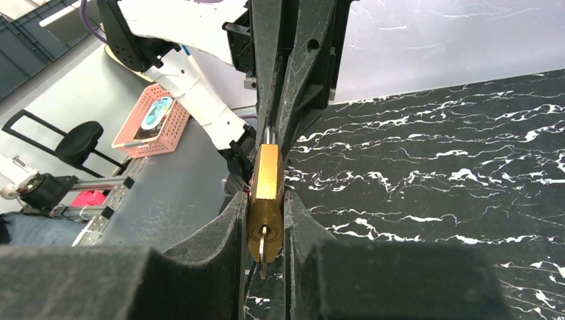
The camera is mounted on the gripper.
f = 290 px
Compare the depth of the key at (261,252) and the spot at pixel (476,142); which is closer to the camera? Answer in a sentence. Answer: Looking at the key at (261,252) and the spot at pixel (476,142), the camera sits closer to the key at (261,252).
Tell me how much more distant the spot at pixel (90,201) is than the spot at pixel (86,297). [centimeters] Answer in a sentence. Answer: From the camera, the spot at pixel (90,201) is more distant than the spot at pixel (86,297) by 85.1 centimetres.
What's the camera's distance to the spot at pixel (76,205), in centimeters? Answer in a sentence. Answer: Relative to the camera, the spot at pixel (76,205) sits at a depth of 91.0 centimetres.
Which is farther from the spot the photo was taken from, the spot at pixel (516,91) or the spot at pixel (25,118)? Answer in a sentence. Answer: Of the pair the spot at pixel (516,91) and the spot at pixel (25,118), the one farther out is the spot at pixel (25,118).
How far away does the spot at pixel (134,136) sit from the point where this was shot, in centimeters? Answer in a sentence. Answer: The camera sees the spot at pixel (134,136) at a depth of 97.7 centimetres.
Kindly provide the distance between the spot at pixel (476,142) and the key at (261,252). [centimeters] Answer in a sentence. Answer: As the crow flies, the spot at pixel (476,142) to the key at (261,252) is 56.1 centimetres.
how far apart the spot at pixel (25,118) and the spot at pixel (134,136)
[centimeters] Answer in a sentence. Answer: The distance of the spot at pixel (25,118) from the spot at pixel (134,136) is about 140.1 centimetres.
